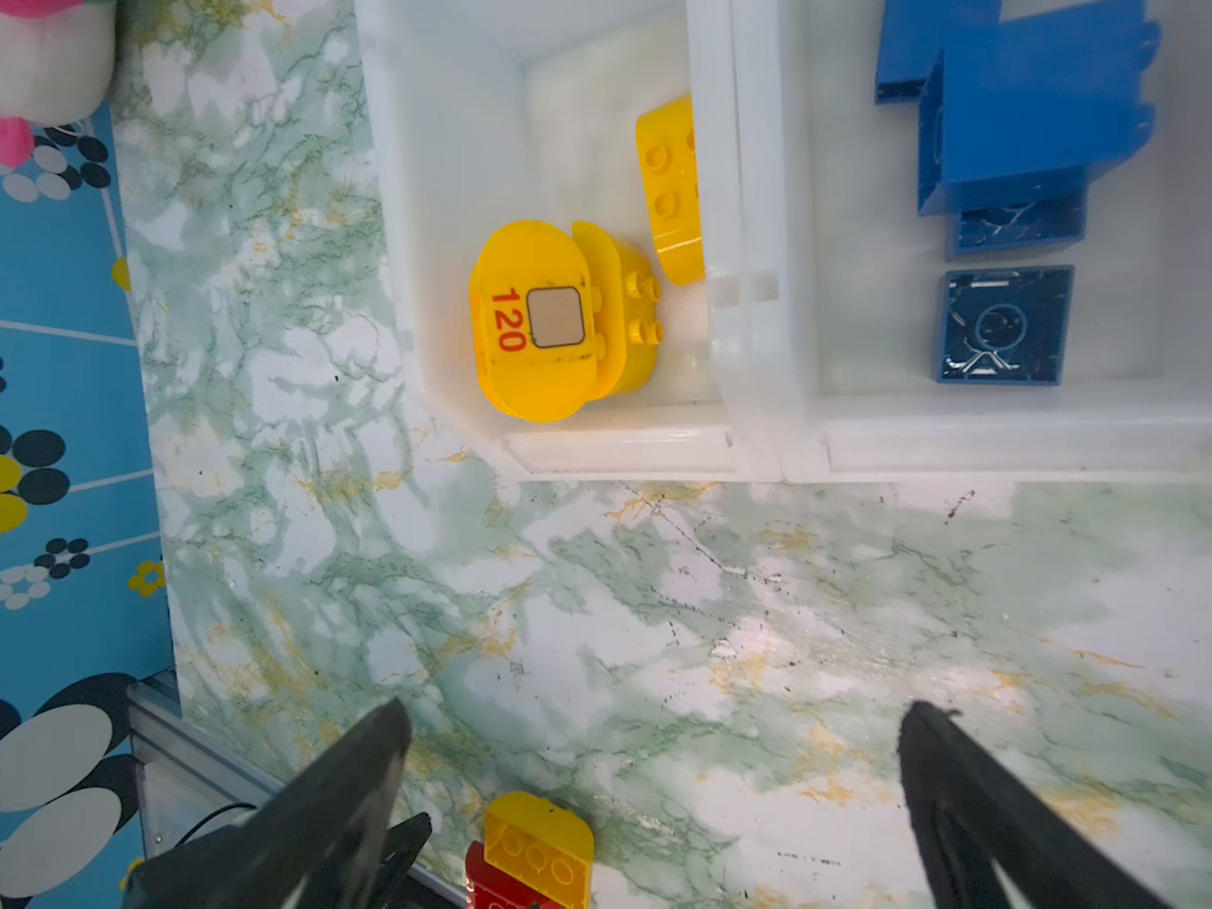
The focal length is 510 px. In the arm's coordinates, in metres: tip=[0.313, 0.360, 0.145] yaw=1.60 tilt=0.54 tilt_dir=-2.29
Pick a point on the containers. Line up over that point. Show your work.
Containers: at (747, 354)
Where the gripper would land: (768, 537)
Error right in the image: about 0.008 m, after correcting for the viewing angle (in raw pixels, the point is left of the landing spot)
Error up in the image: about 0.068 m
Image right, in the arm's axes = (cos(yaw), sin(yaw)) = (cos(1.60), sin(1.60)) = (-0.029, 1.000)
Image up, in the arm's axes = (-sin(yaw), cos(yaw)) = (-1.000, -0.029)
Move = error right * image right + error up * image up = 0.008 * (-0.029, 1.000) + 0.068 * (-1.000, -0.029) = (-0.068, 0.006) m
Goal = tip + move = (0.313, 0.360) + (-0.068, 0.006) = (0.245, 0.366) m
Length of the move = sqrt((-0.068)^2 + 0.006^2) = 0.068 m
Lined up before the move (within 0.02 m)? 0.068 >= 0.02, so no
